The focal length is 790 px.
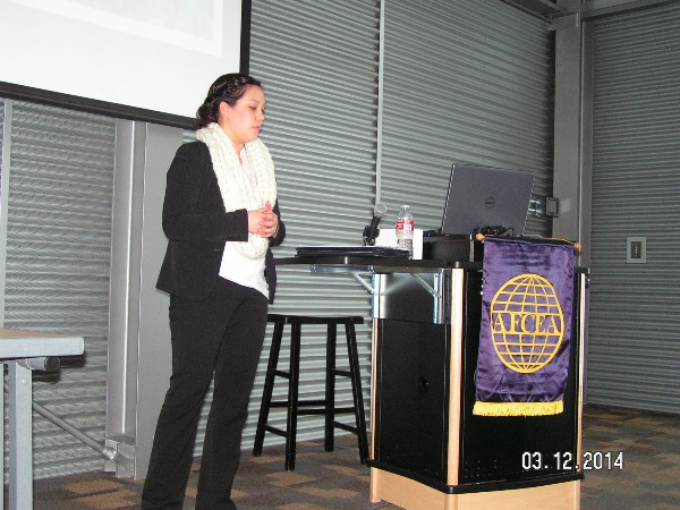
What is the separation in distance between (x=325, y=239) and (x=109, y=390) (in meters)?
1.52

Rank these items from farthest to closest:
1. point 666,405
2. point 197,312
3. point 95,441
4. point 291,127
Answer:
1. point 666,405
2. point 291,127
3. point 95,441
4. point 197,312

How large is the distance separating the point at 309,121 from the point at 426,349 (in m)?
2.04

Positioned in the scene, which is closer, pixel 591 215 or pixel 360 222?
pixel 360 222

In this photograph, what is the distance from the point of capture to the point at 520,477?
2.69 m

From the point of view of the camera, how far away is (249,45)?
380cm

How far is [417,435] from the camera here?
8.96 feet

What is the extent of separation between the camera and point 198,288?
2.35 meters

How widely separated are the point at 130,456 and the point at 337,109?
225cm

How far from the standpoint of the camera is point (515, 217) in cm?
296

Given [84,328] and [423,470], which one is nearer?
[423,470]

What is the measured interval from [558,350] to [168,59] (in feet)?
6.30

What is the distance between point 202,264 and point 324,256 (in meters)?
0.45

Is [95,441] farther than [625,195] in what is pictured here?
No

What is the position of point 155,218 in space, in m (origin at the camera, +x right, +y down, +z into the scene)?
(-0.79, -0.16, 3.39)

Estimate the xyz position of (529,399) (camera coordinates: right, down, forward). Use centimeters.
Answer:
(64, 49, 266)

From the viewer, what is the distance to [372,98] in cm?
477

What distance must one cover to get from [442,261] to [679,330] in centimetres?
375

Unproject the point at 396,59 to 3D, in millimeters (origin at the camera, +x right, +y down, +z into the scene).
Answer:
(348, -1212, 4898)

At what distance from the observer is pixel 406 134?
4.97 m

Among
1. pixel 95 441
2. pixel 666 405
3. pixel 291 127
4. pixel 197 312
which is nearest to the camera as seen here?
pixel 197 312

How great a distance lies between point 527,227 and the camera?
6.08m

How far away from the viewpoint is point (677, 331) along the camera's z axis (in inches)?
222
